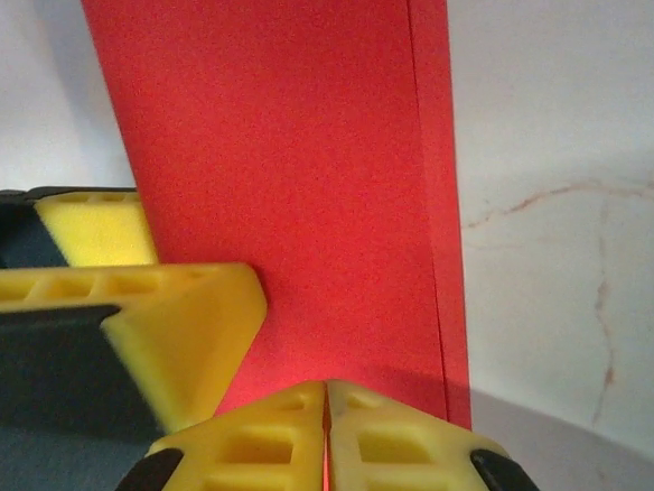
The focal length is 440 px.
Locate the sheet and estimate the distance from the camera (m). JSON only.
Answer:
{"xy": [289, 166], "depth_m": 0.101}

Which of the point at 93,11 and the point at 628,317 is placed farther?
the point at 93,11

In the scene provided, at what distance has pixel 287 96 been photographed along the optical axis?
95 mm

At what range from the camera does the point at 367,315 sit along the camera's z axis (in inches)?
4.20

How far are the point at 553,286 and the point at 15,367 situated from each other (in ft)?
0.315

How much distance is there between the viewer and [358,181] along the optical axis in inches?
3.75

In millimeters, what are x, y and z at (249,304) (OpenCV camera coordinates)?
(-19, 14, 105)

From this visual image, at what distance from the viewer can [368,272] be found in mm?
102

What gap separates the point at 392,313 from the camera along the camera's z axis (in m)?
0.104

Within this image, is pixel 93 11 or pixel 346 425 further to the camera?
pixel 93 11

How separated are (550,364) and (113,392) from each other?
83mm

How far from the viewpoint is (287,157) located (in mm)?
100

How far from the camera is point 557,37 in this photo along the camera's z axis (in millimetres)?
67

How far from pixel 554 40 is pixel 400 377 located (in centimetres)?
7.9

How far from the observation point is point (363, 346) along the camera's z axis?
0.110 m

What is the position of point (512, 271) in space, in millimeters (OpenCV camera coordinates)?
(36, 5, 86)

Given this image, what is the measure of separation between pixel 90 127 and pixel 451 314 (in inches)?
8.59
